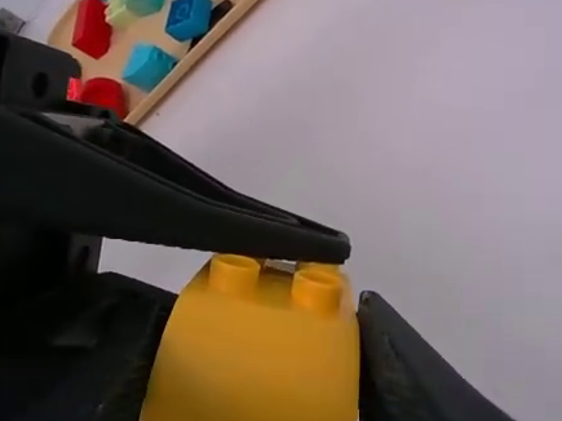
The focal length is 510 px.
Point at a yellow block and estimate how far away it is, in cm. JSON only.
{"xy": [257, 359], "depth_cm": 8.0}
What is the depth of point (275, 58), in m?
0.362
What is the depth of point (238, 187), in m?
0.334
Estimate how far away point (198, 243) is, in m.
0.100
